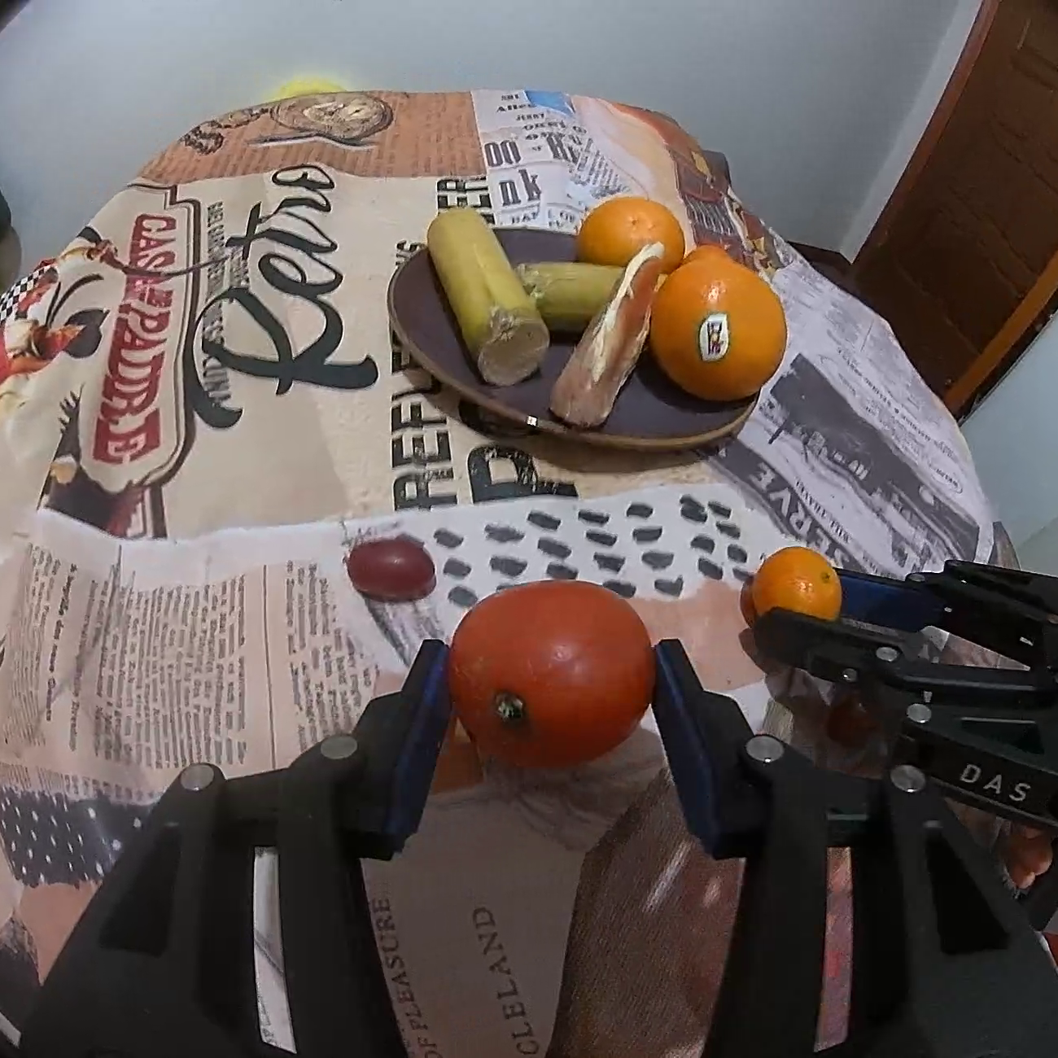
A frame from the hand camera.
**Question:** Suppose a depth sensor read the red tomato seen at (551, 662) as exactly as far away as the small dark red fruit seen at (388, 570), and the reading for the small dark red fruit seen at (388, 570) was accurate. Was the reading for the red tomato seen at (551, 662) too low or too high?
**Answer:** Too high.

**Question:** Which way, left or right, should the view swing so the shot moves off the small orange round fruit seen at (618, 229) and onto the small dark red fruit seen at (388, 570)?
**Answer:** Left.

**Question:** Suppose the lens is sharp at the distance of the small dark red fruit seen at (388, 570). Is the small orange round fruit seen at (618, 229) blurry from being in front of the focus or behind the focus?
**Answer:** Behind the focus.

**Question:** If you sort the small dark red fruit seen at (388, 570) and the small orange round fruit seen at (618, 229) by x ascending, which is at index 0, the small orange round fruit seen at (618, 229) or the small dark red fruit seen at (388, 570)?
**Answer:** The small dark red fruit.

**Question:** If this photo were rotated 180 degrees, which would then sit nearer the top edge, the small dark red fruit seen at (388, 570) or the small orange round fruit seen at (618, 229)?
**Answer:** The small dark red fruit.

